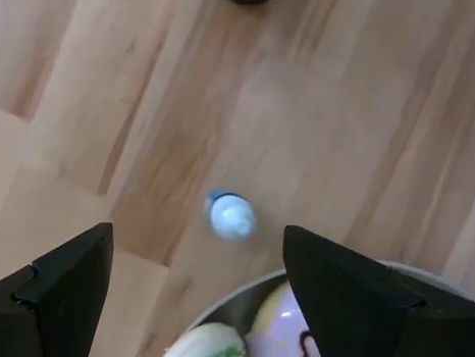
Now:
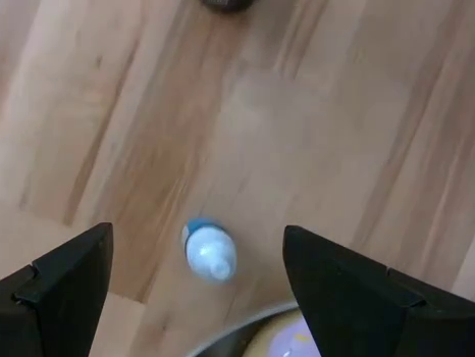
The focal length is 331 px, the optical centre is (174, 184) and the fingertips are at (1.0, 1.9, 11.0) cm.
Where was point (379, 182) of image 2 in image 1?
[382, 164]
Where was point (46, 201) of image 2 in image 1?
[82, 174]
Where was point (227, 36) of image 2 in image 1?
[247, 26]
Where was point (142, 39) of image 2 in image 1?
[170, 29]
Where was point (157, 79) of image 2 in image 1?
[183, 65]
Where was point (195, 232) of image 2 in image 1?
[217, 199]
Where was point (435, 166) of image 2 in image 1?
[435, 151]
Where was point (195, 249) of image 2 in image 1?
[218, 214]
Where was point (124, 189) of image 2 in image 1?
[152, 163]
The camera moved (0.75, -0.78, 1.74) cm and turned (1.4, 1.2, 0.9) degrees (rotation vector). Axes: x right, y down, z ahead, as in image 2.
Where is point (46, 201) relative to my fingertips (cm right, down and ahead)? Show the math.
Same point in image 1: (82, 174)
Lens distortion: small
Corrected for the turn = (82, 174) rotated by (-1.4, -1.2, -0.9) degrees = (74, 184)
Disparity in x = 74 - 46 = 28 px
Pixels from centre = 74 - 174 = -100 px
Depth = (focal length · move right - pixels from centre · move ahead) / disparity = (331 · 0.75 - (-100) · 1.74) / 28 = (248.25 - (-174)) / 28 = 422.25 / 28 = 15.1 cm
Right of the camera = (x - centre x) · depth / focal length = (46 - 174) · 15.1 / 331 = -5.8 cm
Down from the camera = (y - centre y) · depth / focal length = (201 - 184) · 15.1 / 331 = 0.8 cm
From the fingertips = (right, down, depth) - fingertips = (-5.8, 0.8, 15.1) - (1.0, 1.9, 11.0) = (-6.8, -1.1, 4.1) cm
Would the fingertips close on that exact spot? no
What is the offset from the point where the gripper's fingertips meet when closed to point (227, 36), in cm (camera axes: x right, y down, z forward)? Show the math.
Same point in image 1: (247, 26)
Lens distortion: small
Corrected for the turn = (247, 26) rotated by (-1.4, -1.2, -0.9) degrees = (237, 35)
Disparity in x = 237 - 227 = 10 px
Pixels from centre = 237 - 174 = 63 px
Depth = (focal length · move right - pixels from centre · move ahead) / disparity = (331 · 0.75 - 63 · 1.74) / 10 = (248.25 - 109.62) / 10 = 138.63 / 10 = 13.9 cm
Right of the camera = (x - centre x) · depth / focal length = (227 - 174) · 13.9 / 331 = 2.2 cm
Down from the camera = (y - centre y) · depth / focal length = (36 - 184) · 13.9 / 331 = -6.2 cm
From the fingertips = (right, down, depth) - fingertips = (2.2, -6.2, 13.9) - (1.0, 1.9, 11.0) = (1.2, -8.1, 2.9) cm
Would the fingertips close on that exact spot? no
